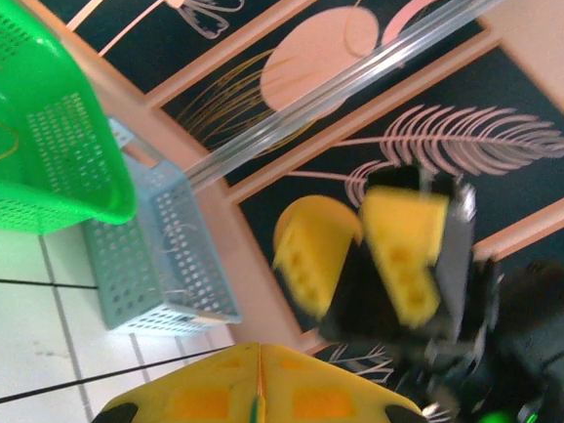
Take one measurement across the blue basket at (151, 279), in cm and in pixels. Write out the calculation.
True size ~ 28.1 cm
Edges: (126, 156), (177, 334)
Size in pixels = sqrt((177 - 126)**2 + (334 - 156)**2) = 185 px
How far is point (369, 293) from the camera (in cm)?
23.5
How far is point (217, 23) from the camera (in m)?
0.57
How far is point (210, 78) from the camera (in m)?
0.66
